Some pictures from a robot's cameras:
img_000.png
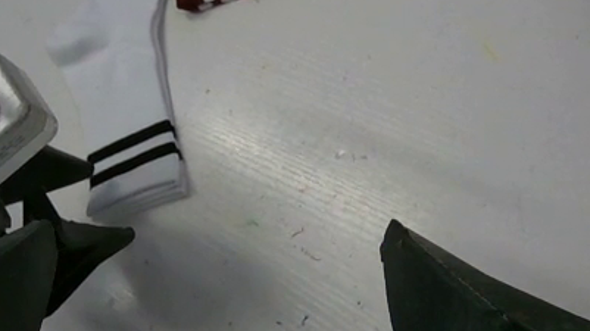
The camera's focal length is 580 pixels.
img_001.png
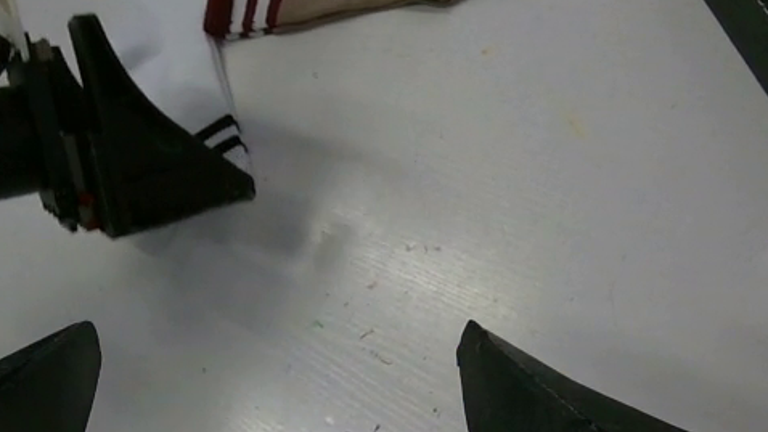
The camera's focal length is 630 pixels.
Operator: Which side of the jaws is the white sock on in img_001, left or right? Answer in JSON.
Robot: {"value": "left"}
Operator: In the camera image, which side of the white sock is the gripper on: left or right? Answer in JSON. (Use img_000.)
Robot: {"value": "right"}
